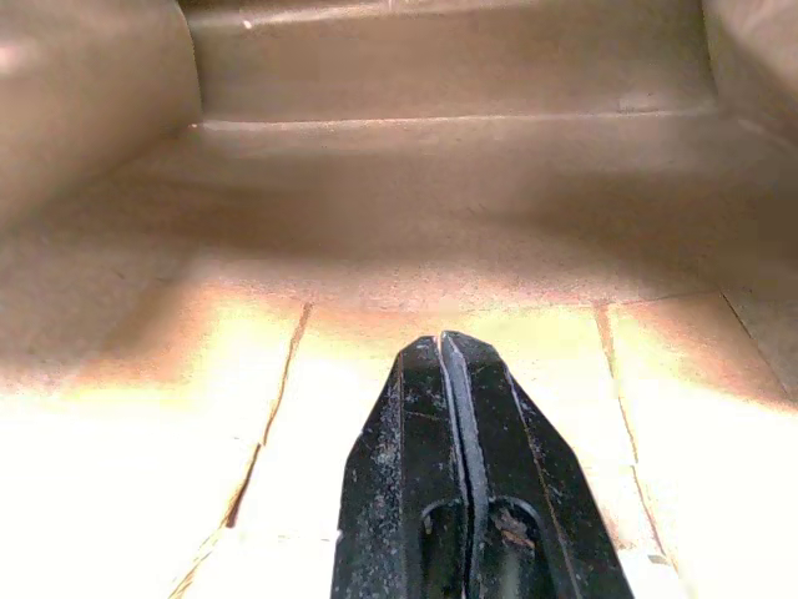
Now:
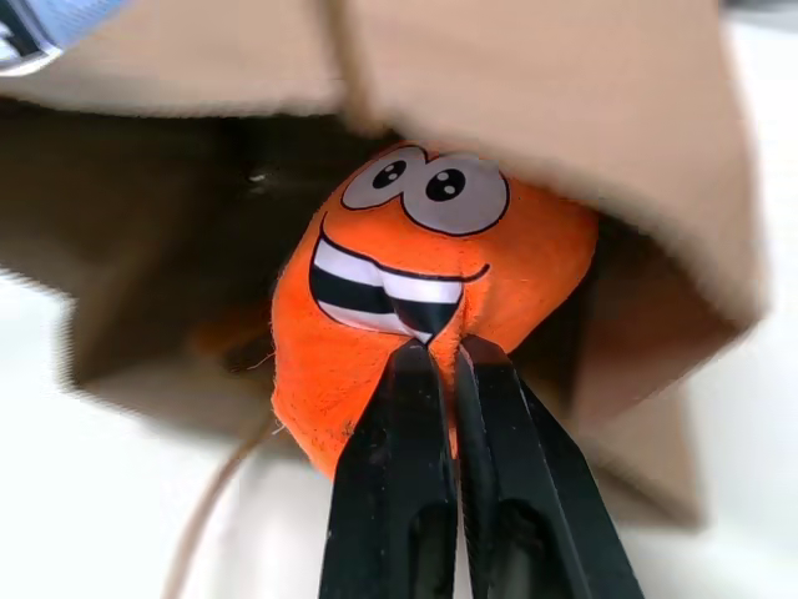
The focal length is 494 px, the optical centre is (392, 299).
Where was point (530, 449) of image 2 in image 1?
on the gripper
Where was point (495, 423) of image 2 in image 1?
on the gripper
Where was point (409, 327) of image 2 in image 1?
moved
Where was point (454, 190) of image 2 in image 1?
out of view
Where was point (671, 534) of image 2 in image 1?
out of view
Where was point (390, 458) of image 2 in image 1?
on the gripper
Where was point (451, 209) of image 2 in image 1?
out of view
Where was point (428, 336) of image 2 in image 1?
moved
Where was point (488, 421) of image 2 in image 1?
on the gripper
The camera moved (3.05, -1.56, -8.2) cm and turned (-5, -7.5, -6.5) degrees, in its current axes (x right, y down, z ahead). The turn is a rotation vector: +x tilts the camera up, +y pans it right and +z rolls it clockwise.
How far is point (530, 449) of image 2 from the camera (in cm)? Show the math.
Match in image 1: it moves with the camera, so can't triangulate
Depth by eye ~ 6.5 cm
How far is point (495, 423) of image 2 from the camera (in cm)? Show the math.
Match in image 1: it moves with the camera, so can't triangulate
Depth by eye ~ 6.9 cm
